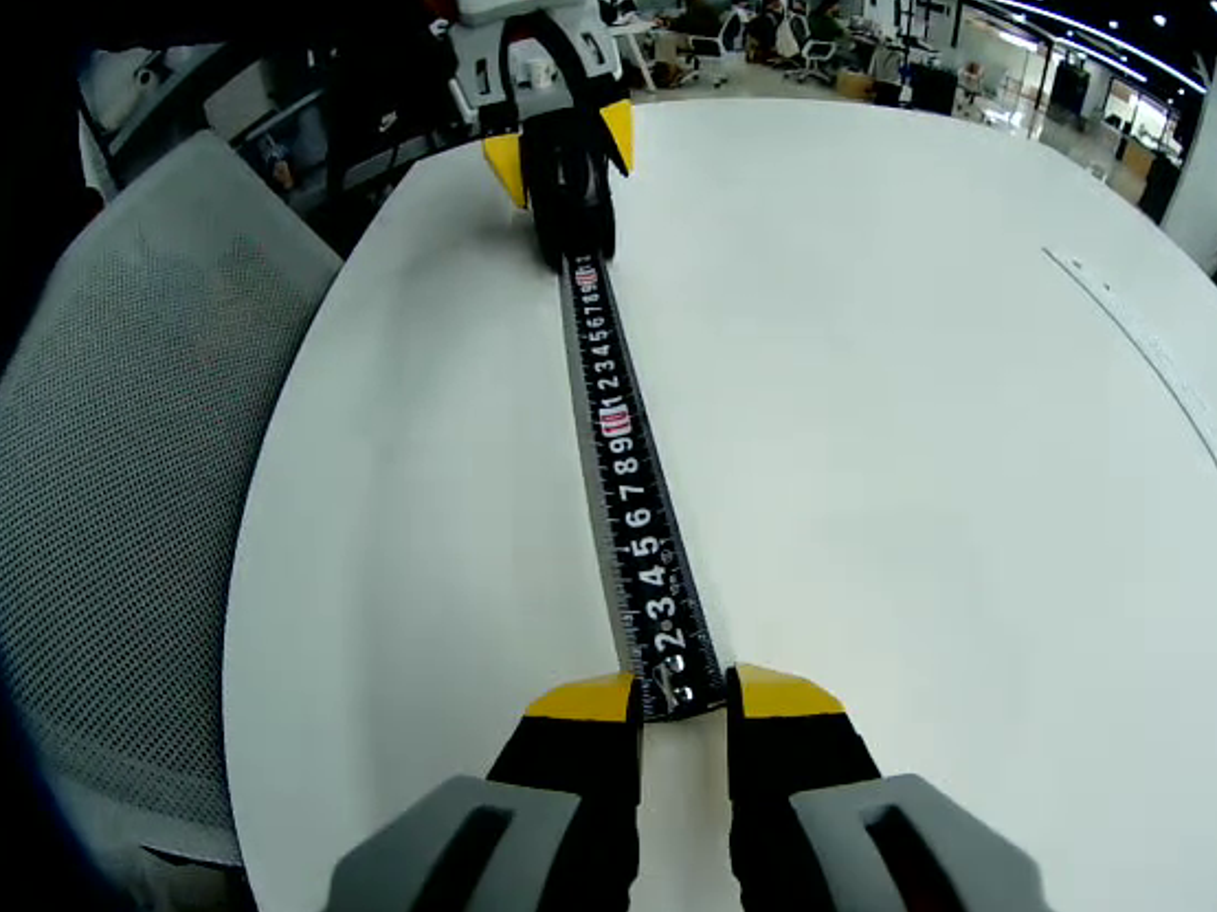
the black tape measure physical width: 1.0 in
the black tape measure range from camera: 5.1 in
